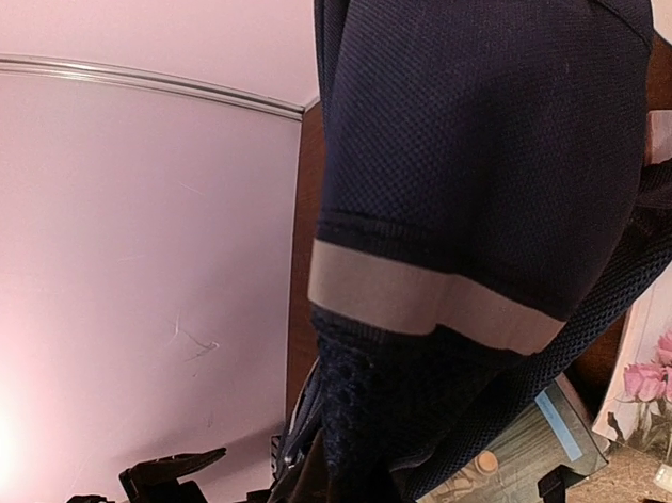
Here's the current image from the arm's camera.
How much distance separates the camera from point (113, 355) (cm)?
56.8 centimeters

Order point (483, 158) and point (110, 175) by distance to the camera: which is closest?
point (483, 158)

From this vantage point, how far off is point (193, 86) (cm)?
65.0 centimeters

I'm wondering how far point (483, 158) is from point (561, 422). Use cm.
23.9 centimeters

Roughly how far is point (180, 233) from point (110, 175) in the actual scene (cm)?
18.2 centimeters

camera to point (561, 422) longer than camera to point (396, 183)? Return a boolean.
true

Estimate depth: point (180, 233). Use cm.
65.2 centimeters

